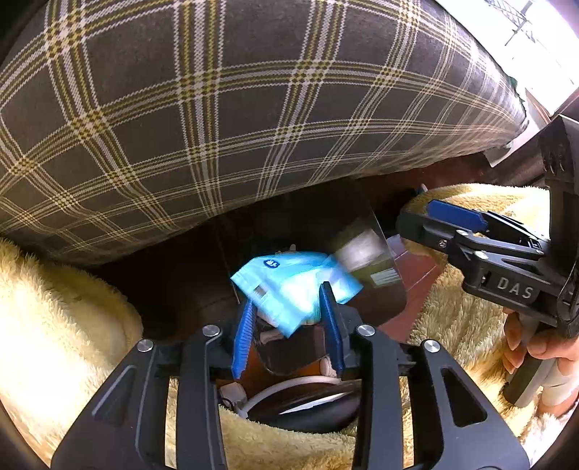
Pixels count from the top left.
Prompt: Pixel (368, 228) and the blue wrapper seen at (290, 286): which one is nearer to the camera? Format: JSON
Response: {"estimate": "blue wrapper seen at (290, 286)"}

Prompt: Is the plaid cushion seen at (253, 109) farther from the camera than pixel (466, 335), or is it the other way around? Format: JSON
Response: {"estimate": "pixel (466, 335)"}

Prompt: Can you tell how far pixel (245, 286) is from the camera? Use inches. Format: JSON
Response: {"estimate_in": 4.0}

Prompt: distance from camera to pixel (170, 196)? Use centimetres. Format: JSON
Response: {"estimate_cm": 11.9}

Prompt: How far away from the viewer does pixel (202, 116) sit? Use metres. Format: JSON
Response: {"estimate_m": 0.072}

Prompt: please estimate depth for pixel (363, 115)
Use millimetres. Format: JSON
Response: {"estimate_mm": 103}

